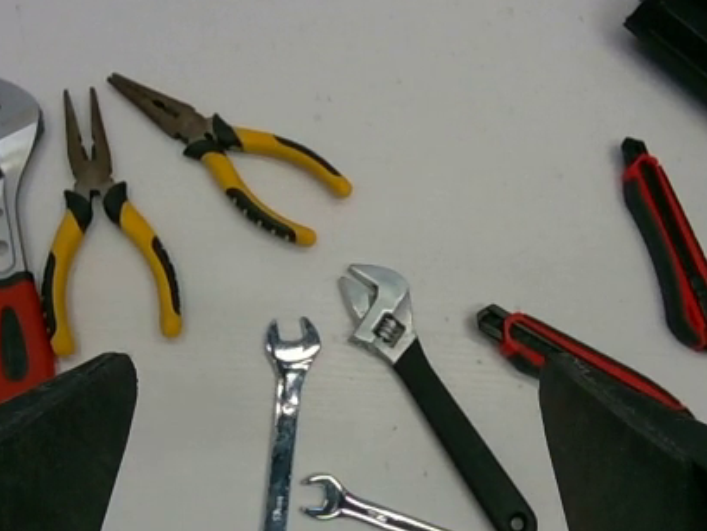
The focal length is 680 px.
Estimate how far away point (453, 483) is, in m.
0.396
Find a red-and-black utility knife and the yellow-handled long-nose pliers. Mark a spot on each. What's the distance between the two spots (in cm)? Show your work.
Red-and-black utility knife: at (675, 244), depth: about 45.5 cm
Yellow-handled long-nose pliers: at (229, 156), depth: about 41.8 cm
Offset across the image: about 29.9 cm
Depth offset = 45.5 - 41.8 = 3.7 cm
Distance = sqrt(offset across the image^2 + depth offset^2) = sqrt(29.9^2 + 3.7^2) = 30.1 cm
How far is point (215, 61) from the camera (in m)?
0.434
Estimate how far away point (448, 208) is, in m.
0.442
